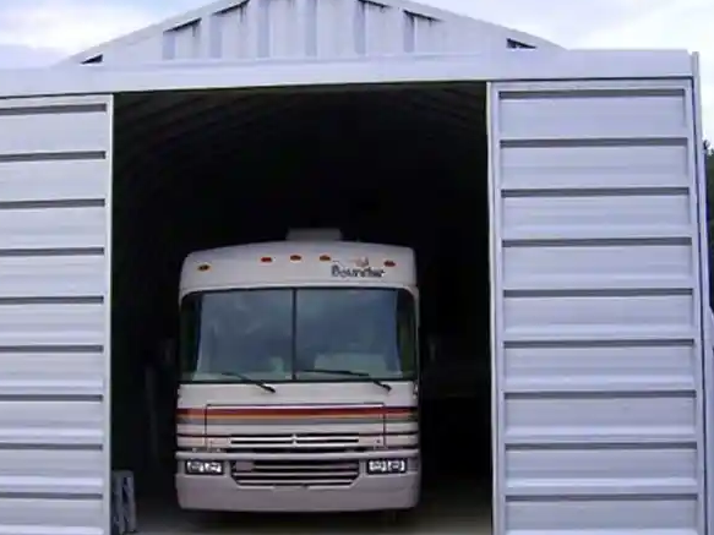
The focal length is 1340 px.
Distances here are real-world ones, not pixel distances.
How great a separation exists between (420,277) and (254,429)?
4.68 meters

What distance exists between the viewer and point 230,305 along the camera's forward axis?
1189 cm

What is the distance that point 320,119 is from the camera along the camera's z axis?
45.8ft

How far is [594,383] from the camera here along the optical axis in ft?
34.2

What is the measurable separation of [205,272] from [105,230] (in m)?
1.54

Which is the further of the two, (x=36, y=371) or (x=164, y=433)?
(x=164, y=433)

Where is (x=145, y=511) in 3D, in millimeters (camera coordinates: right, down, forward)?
(-2084, 2398, 13106)

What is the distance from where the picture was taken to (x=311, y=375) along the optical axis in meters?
11.4

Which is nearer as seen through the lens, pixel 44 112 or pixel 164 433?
pixel 44 112

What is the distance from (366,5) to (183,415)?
4309mm

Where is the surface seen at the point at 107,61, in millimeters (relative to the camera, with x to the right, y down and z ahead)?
(-2465, -2030, 13159)

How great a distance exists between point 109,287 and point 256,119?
3.37 metres

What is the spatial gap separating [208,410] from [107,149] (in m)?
2.36

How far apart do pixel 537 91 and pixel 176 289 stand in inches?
258

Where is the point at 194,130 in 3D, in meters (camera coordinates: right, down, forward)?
(-1.62, -1.37, 13.31)

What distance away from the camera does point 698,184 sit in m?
10.5

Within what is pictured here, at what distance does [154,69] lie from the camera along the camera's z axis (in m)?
10.9

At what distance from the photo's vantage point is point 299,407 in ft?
36.7

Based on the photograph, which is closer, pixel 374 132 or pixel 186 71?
pixel 186 71

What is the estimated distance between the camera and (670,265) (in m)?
10.5

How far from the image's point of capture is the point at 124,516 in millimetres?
11507
